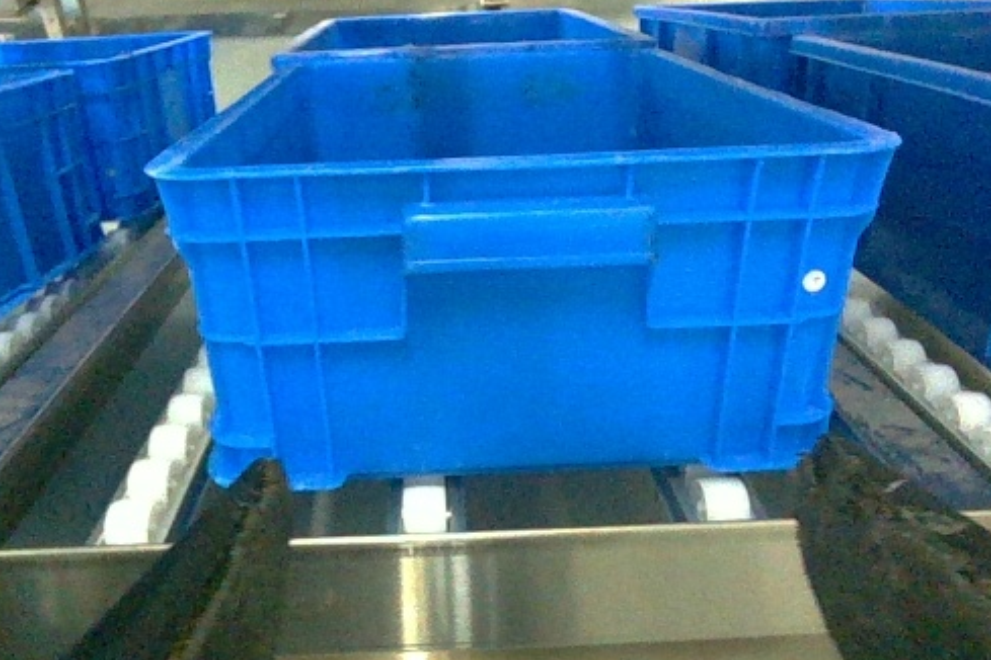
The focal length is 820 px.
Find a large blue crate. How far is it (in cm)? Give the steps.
Pixel: (511, 256)
Edges: (194, 277), (854, 247)
Size in the image = √((854 - 194)² + (277 - 247)²) = 661 px
Physical size ≈ 28.8 cm
Depth = focal length × physical size / size in the image = 820 × 28.8 / 661 = 35.7 cm
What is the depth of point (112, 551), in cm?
34.2
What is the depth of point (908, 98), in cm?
56.6
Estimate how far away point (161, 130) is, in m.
0.910
